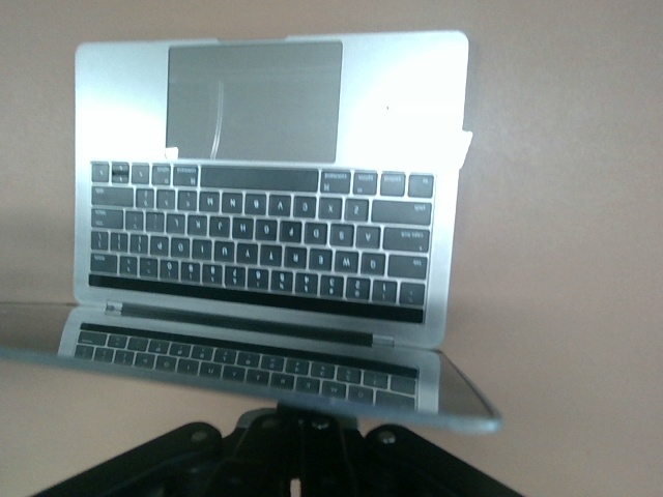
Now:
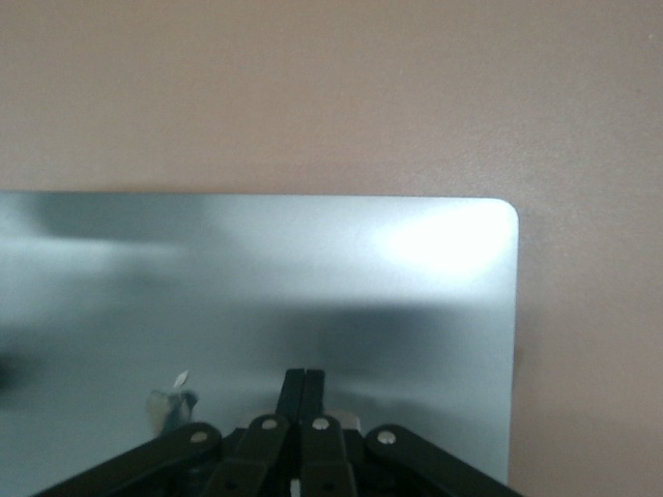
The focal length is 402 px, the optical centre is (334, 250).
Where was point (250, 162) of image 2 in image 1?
[292, 18]
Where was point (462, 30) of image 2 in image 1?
out of view
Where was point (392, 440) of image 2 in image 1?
on the gripper
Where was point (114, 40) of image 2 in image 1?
out of view
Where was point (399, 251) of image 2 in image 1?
[393, 69]
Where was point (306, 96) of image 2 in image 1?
out of view
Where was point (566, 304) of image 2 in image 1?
[497, 103]
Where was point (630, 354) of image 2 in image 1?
[533, 132]
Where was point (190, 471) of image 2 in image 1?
on the gripper
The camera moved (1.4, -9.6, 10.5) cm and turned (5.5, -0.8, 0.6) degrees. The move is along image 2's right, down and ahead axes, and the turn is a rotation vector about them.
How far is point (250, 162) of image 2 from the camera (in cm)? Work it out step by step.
Same point in image 1: (292, 18)
Lens distortion: small
Corrected for the turn = (292, 18) rotated by (-5.5, 0.8, -0.6) degrees = (297, 68)
Parallax in y = 68 - 162 = -94 px
Pixels from centre = 68 - 250 = -182 px
Depth = (focal length * move down - pixels from centre * move ahead) / parallax = (402 * (-9.6) - (-182) * 10.5) / (-94) = (-3859.2 - (-1911)) / (-94) = -1948.2 / (-94) = 20.7 cm
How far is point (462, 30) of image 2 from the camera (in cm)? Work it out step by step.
Same point in image 1: out of view, so can't triangulate
Estimated depth: about 17.9 cm
